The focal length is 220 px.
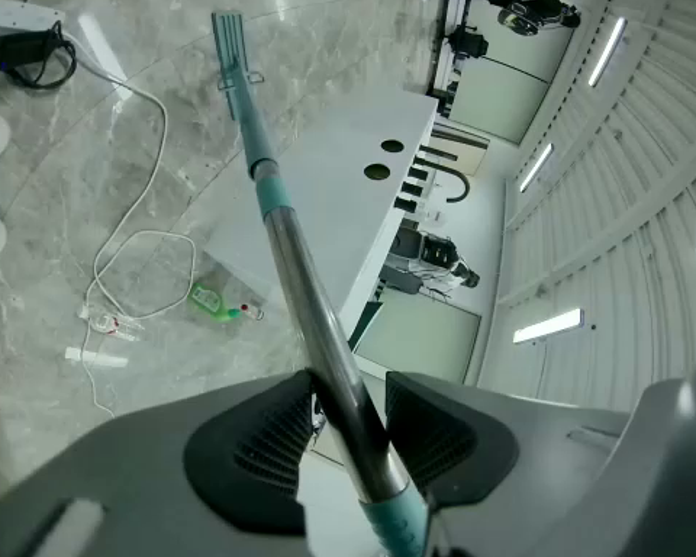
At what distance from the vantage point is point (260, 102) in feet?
2.13

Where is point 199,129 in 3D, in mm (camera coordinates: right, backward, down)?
(-451, -504, -447)

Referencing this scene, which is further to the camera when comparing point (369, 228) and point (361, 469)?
point (369, 228)

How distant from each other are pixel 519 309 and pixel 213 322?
4235 millimetres

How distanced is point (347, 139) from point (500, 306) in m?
4.17

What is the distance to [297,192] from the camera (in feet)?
2.67

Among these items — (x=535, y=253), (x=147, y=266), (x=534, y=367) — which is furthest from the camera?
(x=535, y=253)

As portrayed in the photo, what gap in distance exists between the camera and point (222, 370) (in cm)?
113.7

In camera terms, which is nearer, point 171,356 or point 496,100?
point 171,356

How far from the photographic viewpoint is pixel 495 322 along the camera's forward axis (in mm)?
3671

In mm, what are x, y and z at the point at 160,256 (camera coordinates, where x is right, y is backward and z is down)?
(-595, -566, -66)

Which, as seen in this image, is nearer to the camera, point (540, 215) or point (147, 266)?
point (147, 266)

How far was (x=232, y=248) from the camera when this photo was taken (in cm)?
72.1

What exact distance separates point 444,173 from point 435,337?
4.15 meters

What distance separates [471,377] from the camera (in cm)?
348.7

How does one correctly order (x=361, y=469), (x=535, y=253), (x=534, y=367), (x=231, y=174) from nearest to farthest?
1. (x=361, y=469)
2. (x=231, y=174)
3. (x=534, y=367)
4. (x=535, y=253)

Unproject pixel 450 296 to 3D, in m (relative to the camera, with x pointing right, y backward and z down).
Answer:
(1.981, -4.017, 0.363)

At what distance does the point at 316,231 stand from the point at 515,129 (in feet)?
21.11

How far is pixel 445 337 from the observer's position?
12.582 ft

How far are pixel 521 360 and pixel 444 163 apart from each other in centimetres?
494.1

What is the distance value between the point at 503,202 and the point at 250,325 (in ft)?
20.42

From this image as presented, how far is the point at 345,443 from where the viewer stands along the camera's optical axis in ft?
0.28

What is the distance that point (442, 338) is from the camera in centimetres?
383.1
